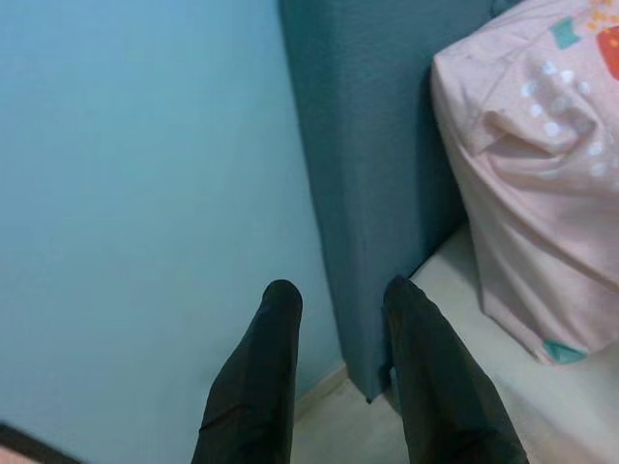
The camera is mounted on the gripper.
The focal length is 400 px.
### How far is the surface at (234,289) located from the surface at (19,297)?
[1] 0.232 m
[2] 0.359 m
1

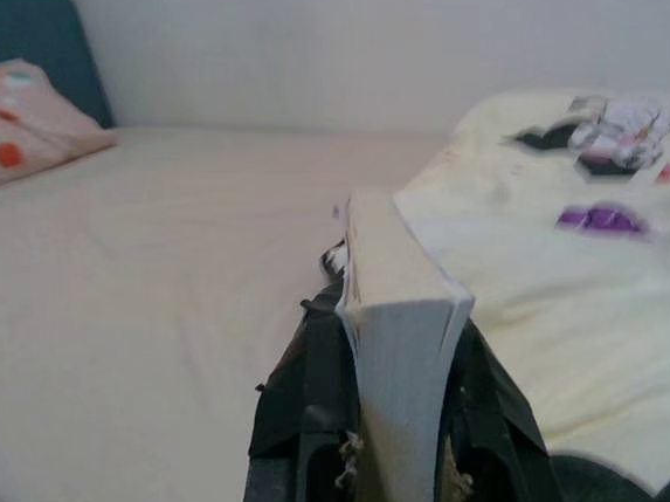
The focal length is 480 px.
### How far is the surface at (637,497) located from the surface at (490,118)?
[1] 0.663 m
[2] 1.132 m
1

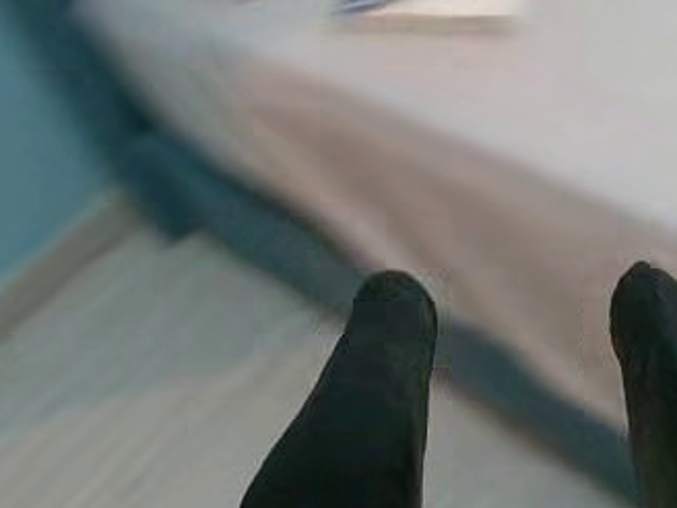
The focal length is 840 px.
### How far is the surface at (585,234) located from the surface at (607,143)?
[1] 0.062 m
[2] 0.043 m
1

